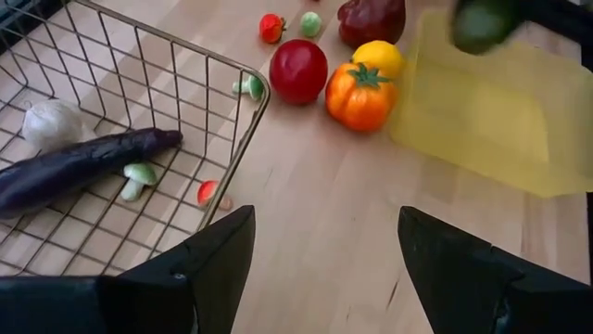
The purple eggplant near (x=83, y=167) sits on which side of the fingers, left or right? I'd say left.
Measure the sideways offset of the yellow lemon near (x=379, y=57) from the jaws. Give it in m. From here, 0.087 m to the right.
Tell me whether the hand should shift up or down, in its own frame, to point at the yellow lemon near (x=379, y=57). To aim directly at the yellow lemon near (x=379, y=57), the end effector must shift, in its own frame, up.
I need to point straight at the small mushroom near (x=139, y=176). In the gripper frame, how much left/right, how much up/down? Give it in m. The in-plane displacement from the gripper axis to the small mushroom near (x=139, y=176) amounts to 0.160 m to the left and 0.045 m down.
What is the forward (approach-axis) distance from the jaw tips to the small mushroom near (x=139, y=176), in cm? 16.2 cm forward.
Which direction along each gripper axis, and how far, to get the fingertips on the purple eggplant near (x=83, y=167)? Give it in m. In the end effector's frame, the offset from the fingertips to the purple eggplant near (x=83, y=167) is 0.197 m to the left, 0.030 m down and 0.145 m forward.
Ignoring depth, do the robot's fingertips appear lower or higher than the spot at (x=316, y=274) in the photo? The robot's fingertips are higher in the photo.
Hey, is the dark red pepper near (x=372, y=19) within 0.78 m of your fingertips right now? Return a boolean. true
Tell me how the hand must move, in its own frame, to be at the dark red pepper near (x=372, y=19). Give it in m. It's 0.081 m to the right, 0.106 m up and 0.326 m forward in the gripper's frame.
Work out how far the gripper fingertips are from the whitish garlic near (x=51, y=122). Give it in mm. The whitish garlic near (x=51, y=122) is 281 mm away.
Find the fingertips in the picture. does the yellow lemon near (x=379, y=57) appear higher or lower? In the picture, the yellow lemon near (x=379, y=57) appears higher than the fingertips.
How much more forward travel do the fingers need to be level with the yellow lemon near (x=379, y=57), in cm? I'd say 29.6 cm.
